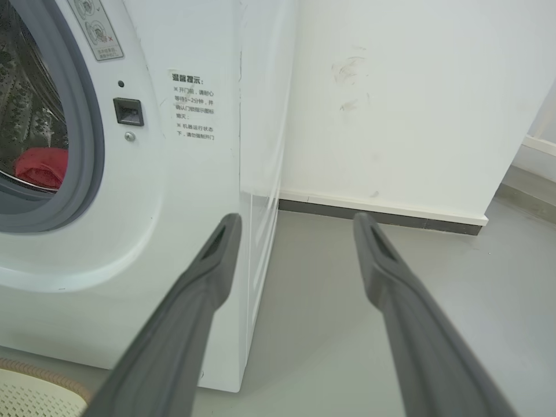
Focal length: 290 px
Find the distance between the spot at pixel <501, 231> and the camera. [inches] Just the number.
38.5
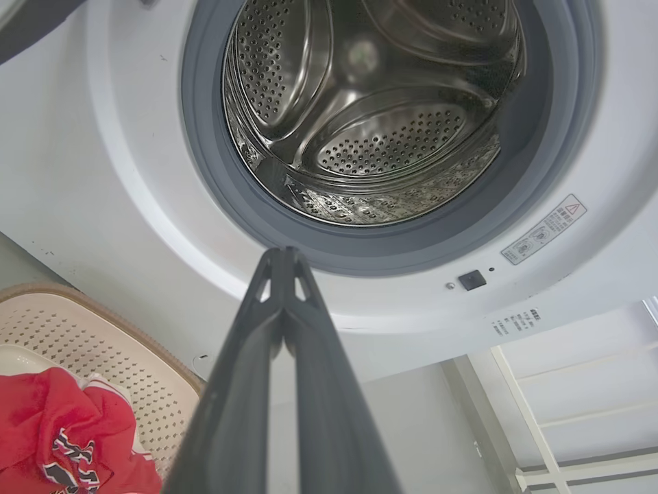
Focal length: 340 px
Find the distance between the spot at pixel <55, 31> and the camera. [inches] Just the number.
9.7
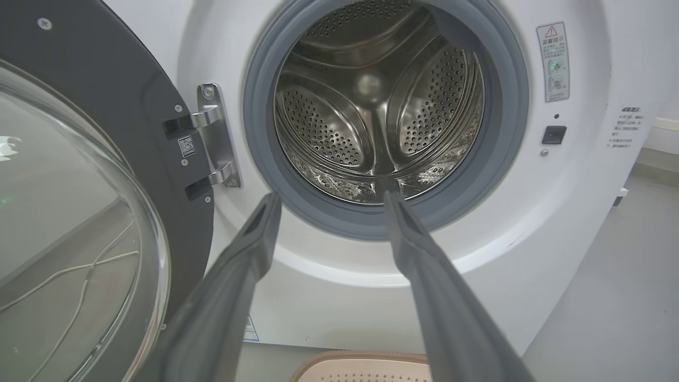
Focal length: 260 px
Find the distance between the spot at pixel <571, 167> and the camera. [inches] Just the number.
12.2
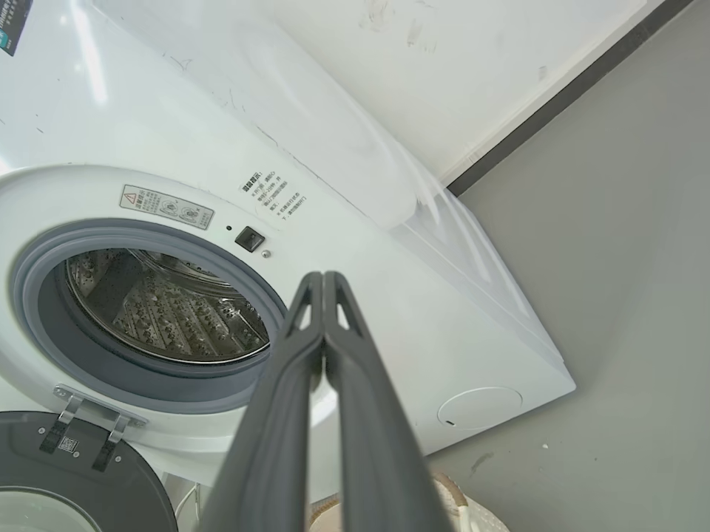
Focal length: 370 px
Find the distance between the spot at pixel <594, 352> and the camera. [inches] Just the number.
21.3
